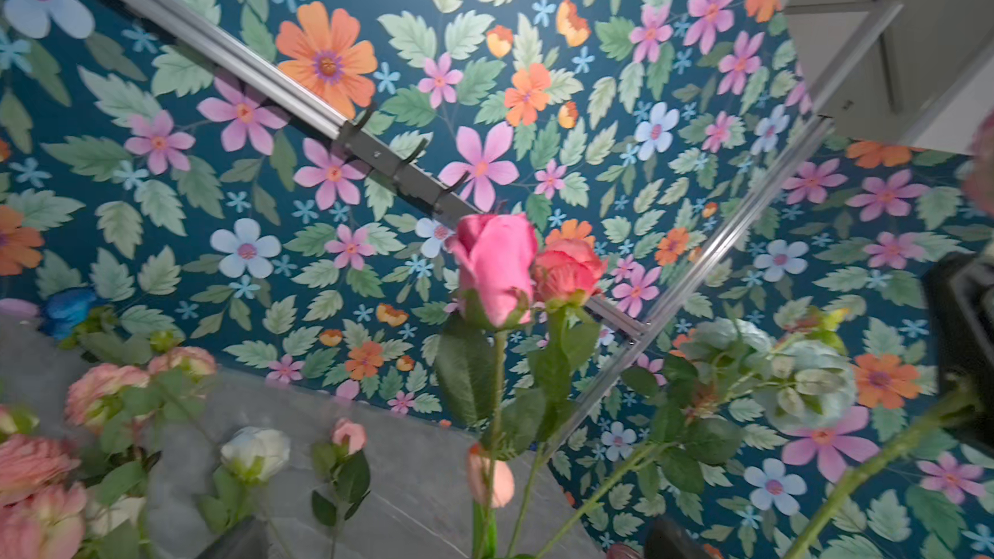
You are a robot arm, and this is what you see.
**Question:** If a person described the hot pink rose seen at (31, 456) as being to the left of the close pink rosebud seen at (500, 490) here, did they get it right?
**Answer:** Yes.

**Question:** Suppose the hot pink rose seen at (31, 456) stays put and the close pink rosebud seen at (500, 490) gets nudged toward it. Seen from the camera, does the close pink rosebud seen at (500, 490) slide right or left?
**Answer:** Left.

